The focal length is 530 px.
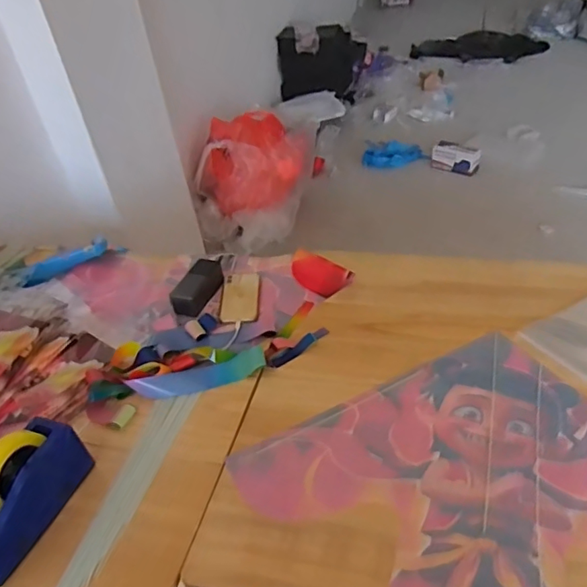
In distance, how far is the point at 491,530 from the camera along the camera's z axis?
2.098 ft

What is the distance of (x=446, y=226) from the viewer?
2187 mm

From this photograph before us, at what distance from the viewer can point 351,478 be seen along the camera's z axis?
2.391 feet

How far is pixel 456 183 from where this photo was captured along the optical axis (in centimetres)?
239.9

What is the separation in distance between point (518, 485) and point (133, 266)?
0.895m

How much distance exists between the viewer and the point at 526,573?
1.942ft

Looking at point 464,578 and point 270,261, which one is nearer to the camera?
point 464,578

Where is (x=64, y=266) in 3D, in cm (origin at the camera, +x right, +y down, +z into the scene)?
(-50.5, -4.6, 121.9)

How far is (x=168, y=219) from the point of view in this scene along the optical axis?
1.864 metres

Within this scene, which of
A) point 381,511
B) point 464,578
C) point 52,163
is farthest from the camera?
point 52,163

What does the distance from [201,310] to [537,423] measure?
0.632 metres

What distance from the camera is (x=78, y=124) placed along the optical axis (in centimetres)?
149.9

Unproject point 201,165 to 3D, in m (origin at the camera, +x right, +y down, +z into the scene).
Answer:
(-0.351, -0.472, 2.169)

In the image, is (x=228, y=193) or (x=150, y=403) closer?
(x=150, y=403)

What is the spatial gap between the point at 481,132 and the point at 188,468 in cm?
242.7

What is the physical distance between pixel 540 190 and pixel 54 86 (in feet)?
5.912

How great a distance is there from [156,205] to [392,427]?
1.256 m

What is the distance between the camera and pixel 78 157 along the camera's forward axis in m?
1.540

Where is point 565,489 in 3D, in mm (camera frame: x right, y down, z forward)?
(366, 266, 676)

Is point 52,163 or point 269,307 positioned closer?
point 269,307

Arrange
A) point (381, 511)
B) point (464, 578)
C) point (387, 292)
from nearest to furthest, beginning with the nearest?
point (464, 578) → point (381, 511) → point (387, 292)

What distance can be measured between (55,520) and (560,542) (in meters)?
0.670

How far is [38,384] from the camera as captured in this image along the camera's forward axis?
90.4 cm
